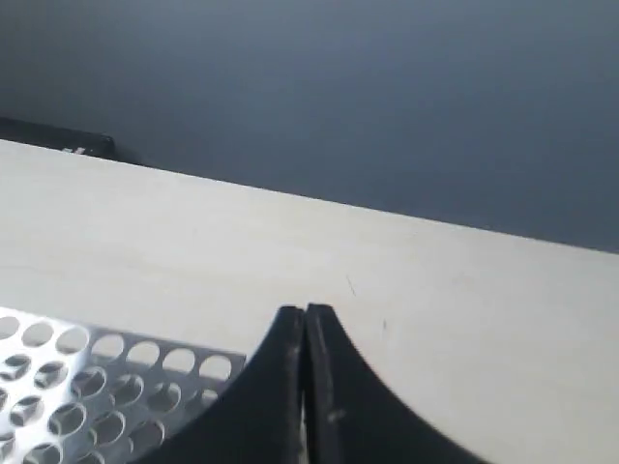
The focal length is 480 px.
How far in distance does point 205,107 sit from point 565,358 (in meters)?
0.656

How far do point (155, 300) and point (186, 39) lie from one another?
462 mm

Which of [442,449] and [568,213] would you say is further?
[568,213]

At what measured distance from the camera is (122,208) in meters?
0.581

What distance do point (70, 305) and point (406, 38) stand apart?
538 millimetres

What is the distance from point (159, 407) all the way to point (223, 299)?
17.8 cm

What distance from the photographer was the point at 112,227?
21.77 inches

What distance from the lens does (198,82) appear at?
0.807m

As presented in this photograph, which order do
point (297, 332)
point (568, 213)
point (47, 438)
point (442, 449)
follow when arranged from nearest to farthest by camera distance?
point (442, 449) → point (297, 332) → point (47, 438) → point (568, 213)

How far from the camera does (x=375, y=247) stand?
1.820 feet

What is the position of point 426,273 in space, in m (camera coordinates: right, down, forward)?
(0.130, 0.069, 0.528)

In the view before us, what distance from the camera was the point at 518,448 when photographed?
0.383 meters

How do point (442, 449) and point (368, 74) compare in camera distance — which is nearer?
point (442, 449)

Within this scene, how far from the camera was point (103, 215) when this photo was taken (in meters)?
0.569

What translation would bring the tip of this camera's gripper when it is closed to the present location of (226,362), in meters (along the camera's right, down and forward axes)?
(-0.058, 0.076, 0.222)

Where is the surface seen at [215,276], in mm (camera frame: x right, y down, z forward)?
(-99, 70, 505)

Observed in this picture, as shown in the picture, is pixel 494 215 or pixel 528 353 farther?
pixel 494 215

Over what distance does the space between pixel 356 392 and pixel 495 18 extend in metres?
0.668

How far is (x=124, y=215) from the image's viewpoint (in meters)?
0.572

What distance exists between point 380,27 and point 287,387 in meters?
0.664

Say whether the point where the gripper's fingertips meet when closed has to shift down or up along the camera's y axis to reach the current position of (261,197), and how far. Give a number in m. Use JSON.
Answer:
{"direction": "up", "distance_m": 0.049}

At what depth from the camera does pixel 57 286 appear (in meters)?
0.483

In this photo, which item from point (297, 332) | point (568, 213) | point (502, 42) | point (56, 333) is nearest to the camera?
point (297, 332)

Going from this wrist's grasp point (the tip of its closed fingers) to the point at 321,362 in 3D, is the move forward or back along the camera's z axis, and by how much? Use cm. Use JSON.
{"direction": "back", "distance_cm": 3.2}

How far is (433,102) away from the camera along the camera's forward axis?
28.19 inches

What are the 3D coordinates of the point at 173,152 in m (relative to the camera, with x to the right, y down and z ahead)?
(-0.263, -0.114, 0.932)

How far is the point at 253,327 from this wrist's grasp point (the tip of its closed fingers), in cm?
35.2
